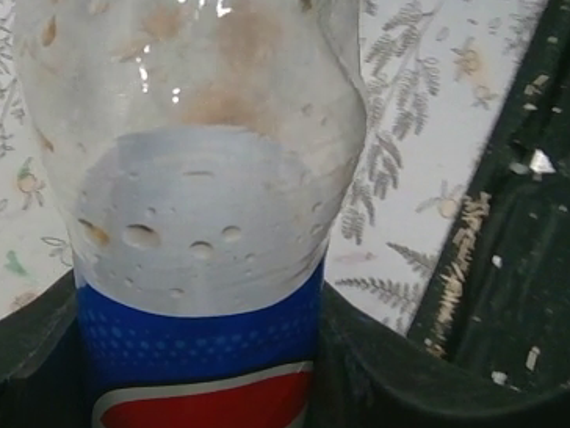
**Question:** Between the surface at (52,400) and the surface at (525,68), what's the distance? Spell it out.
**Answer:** Twenty-six centimetres

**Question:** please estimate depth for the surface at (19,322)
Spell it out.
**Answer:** Nine centimetres

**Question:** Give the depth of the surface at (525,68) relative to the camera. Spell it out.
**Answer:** Twenty-eight centimetres

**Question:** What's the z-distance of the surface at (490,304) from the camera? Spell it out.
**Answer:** Twenty-nine centimetres

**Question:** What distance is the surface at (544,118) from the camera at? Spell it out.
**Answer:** Twenty-nine centimetres

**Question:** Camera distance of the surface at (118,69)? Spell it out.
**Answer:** Seven centimetres

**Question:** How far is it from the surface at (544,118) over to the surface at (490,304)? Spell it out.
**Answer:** Nine centimetres

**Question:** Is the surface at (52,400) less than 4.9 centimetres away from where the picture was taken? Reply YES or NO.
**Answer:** NO

